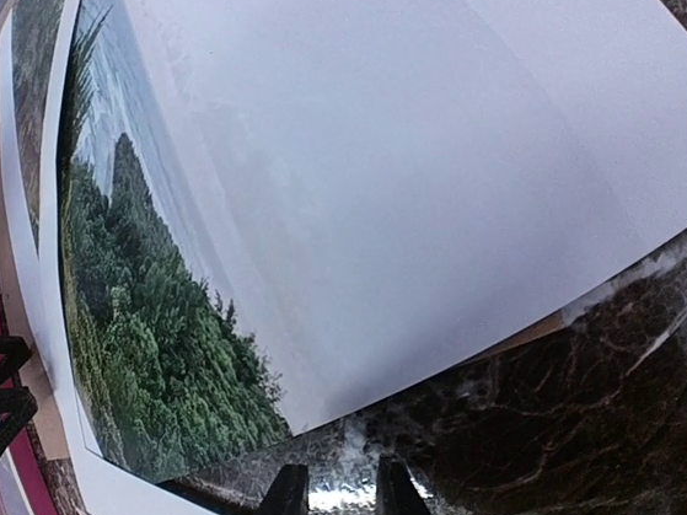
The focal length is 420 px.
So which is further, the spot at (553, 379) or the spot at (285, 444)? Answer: The spot at (285, 444).
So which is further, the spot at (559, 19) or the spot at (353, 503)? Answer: The spot at (353, 503).
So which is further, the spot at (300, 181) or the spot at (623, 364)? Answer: The spot at (300, 181).
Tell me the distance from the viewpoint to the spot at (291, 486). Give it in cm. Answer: 7.9 cm.
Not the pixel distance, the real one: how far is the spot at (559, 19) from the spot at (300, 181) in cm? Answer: 7.7 cm.
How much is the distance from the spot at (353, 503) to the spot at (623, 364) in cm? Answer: 8.2 cm.
